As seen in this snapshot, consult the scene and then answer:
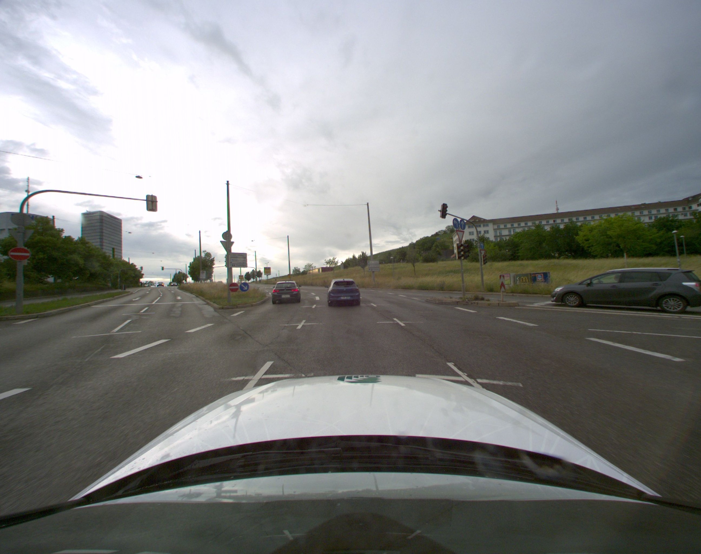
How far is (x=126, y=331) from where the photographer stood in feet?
27.3

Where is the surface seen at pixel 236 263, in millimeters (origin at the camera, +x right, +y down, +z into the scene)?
(-12286, -1240, 27075)

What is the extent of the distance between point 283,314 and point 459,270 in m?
37.9

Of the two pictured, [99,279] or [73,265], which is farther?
[99,279]

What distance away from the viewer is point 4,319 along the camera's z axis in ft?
35.0

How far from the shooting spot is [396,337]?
652 centimetres

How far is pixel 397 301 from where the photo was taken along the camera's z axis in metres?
15.6

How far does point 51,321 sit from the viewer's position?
1076 cm

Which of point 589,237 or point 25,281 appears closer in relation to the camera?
point 25,281

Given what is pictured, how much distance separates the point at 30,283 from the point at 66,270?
475 cm

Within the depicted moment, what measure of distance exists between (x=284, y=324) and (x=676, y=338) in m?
9.80

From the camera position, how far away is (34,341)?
7034 mm

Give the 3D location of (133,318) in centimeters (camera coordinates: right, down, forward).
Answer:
(-977, 186, 1155)

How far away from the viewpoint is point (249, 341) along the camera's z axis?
22.5 ft

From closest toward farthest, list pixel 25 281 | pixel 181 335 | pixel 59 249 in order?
pixel 181 335, pixel 25 281, pixel 59 249

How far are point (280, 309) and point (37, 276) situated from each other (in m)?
42.4

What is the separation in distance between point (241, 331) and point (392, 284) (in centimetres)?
2459

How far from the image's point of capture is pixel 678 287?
30.3 ft

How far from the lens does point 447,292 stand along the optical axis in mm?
23330

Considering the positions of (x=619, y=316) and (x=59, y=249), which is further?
(x=59, y=249)

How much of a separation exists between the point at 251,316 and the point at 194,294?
85.6 feet

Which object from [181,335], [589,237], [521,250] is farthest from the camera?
[521,250]

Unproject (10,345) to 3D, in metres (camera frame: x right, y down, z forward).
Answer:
(-8.68, 1.74, 6.59)
